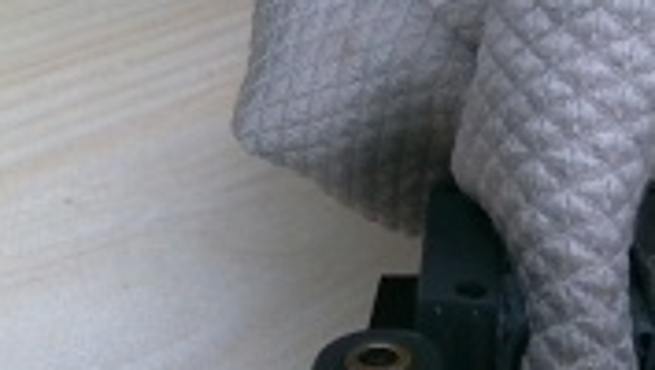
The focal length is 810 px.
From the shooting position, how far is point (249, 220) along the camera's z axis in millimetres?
200

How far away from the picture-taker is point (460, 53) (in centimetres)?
11.0

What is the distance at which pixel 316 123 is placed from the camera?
0.121 m

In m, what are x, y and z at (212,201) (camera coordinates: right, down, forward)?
(-0.027, 0.004, 0.204)

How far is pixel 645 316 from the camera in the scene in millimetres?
79

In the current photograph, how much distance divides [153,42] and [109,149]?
0.034 meters

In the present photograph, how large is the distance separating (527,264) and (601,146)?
1.5cm

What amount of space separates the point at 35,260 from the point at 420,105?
0.121 m

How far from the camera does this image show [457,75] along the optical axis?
0.110 m

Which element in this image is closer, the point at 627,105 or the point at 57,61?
the point at 627,105

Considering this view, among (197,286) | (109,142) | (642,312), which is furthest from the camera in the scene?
(109,142)

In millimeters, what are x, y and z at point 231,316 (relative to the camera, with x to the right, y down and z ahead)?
(-21, 30, 189)

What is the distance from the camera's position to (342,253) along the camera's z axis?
19.5cm

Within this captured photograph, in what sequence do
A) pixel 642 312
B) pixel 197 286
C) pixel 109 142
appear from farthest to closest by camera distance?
1. pixel 109 142
2. pixel 197 286
3. pixel 642 312

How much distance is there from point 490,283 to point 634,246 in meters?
0.019

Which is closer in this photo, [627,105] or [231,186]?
[627,105]

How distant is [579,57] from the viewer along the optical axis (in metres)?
0.082

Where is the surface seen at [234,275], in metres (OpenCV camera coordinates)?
(-0.021, 0.021, 0.194)

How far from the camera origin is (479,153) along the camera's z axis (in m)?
0.092

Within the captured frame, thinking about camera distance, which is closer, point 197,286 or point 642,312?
point 642,312

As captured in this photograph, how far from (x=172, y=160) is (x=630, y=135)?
14.6cm

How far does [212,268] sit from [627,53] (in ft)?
0.434

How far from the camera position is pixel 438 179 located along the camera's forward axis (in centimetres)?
12.6
